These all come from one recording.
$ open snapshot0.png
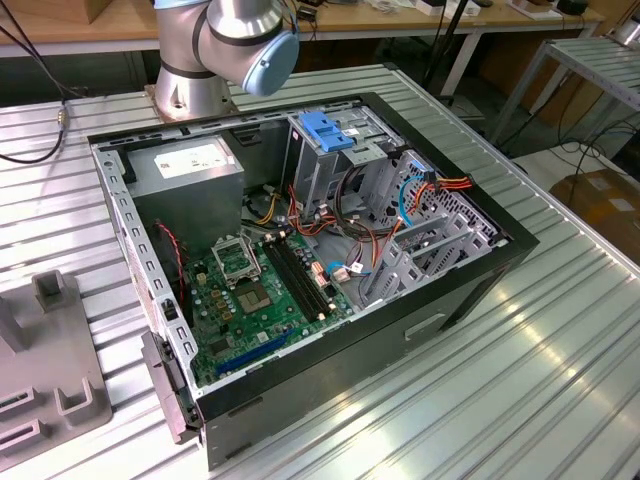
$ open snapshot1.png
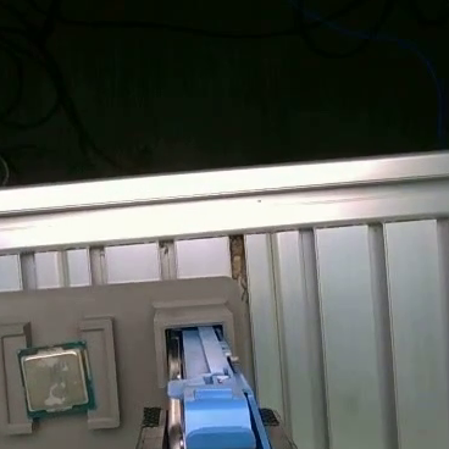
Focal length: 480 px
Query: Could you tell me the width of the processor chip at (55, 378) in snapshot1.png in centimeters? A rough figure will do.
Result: 4cm
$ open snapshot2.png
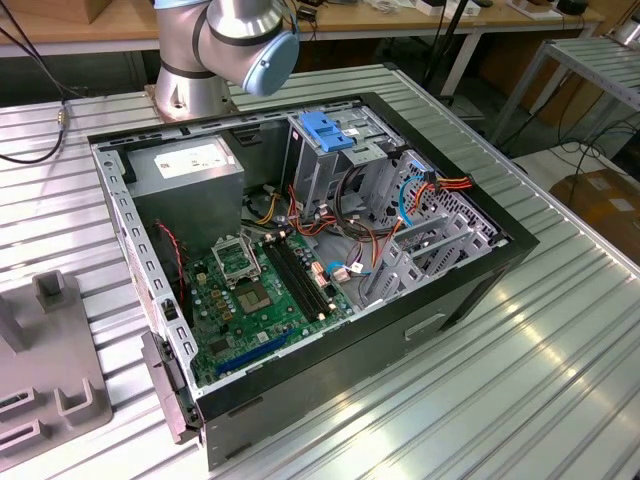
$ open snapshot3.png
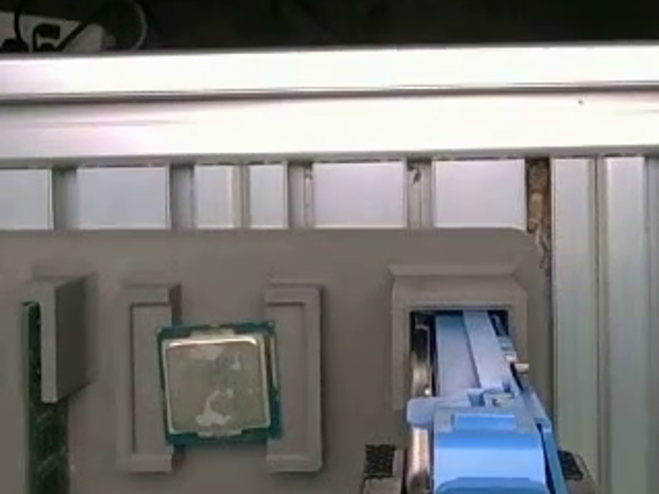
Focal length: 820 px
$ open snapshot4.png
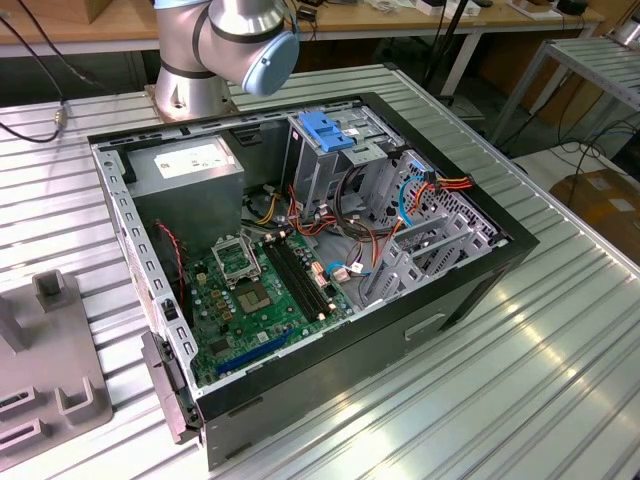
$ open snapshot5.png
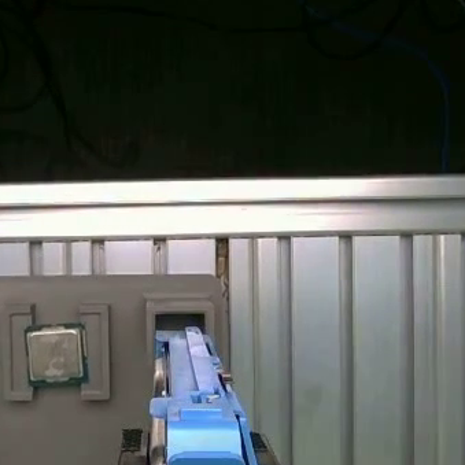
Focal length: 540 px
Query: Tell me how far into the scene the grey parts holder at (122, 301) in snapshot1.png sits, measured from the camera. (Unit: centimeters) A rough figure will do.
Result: Looks like 27cm.
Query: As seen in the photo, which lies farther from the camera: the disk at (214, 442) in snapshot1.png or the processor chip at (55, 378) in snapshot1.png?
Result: The processor chip is more distant.
